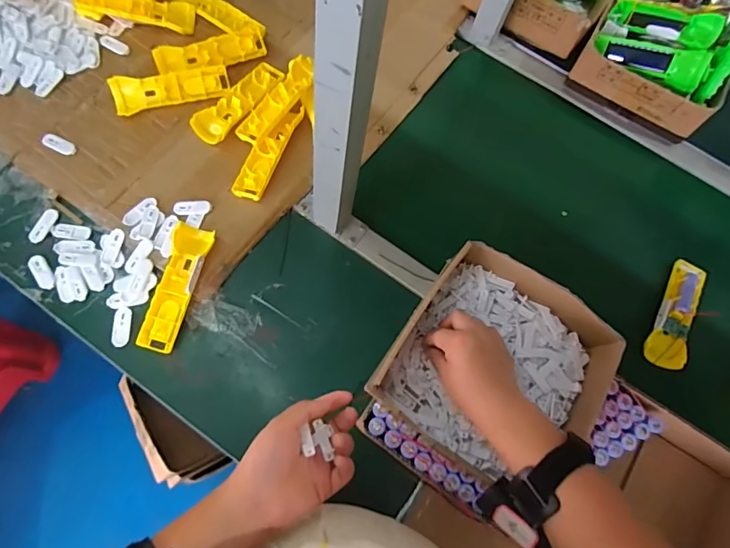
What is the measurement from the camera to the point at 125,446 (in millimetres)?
1214

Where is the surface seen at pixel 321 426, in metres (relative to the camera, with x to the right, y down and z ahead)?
(-0.040, 0.139, 0.427)

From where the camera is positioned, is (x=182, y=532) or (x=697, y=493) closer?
(x=182, y=532)

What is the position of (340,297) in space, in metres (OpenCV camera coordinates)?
(-0.032, 0.031, 0.619)

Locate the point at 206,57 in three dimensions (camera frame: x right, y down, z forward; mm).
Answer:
(-238, -326, 704)

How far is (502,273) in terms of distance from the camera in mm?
516

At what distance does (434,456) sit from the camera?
1.633 feet

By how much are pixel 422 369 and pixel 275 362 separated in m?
0.190

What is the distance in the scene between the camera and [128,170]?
65.3 cm

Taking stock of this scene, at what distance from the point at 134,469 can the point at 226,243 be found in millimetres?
902

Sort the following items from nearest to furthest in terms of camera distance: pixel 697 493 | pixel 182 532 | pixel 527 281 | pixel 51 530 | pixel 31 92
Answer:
pixel 182 532 → pixel 527 281 → pixel 697 493 → pixel 31 92 → pixel 51 530

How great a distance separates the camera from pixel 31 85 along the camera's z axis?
0.680m

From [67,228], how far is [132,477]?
852 mm

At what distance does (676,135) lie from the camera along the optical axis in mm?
742

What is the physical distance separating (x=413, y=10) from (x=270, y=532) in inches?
31.65

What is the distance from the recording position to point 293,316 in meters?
0.611

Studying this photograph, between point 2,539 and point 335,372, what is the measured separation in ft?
3.596

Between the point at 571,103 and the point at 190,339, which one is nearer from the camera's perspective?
the point at 190,339

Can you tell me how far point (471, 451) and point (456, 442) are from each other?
0.055 ft

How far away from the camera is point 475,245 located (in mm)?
510

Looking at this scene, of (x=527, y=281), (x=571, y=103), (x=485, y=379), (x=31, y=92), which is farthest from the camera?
(x=571, y=103)

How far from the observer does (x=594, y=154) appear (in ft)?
2.647

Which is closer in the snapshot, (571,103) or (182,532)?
(182,532)
